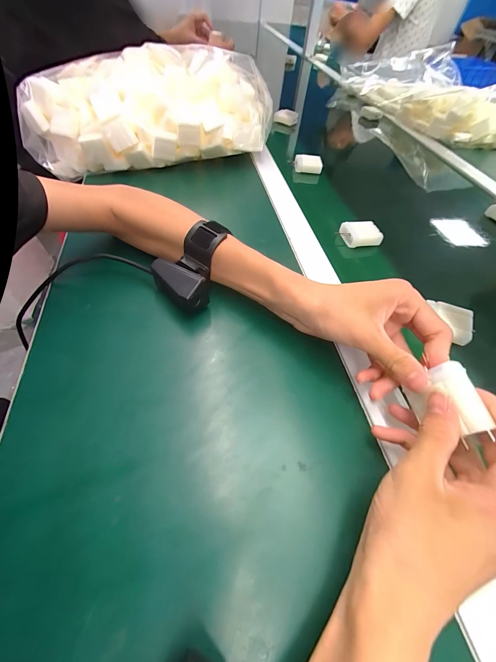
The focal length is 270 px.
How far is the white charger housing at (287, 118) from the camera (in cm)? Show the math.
Opposite edges: (273, 118), (298, 118)
Physical size ≈ 6.1 cm
Apparent size = 298 - 273 = 25 px
Distance = focal length × physical size / apparent size = 270 × 6.1 / 25 = 65.9 cm
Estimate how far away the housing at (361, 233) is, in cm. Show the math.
Opposite edges: (339, 235), (383, 234)
Physical size ≈ 6.3 cm
Apparent size = √((383 - 339)² + (235 - 234)²) = 44 px
Distance = focal length × physical size / apparent size = 270 × 6.3 / 44 = 38.7 cm
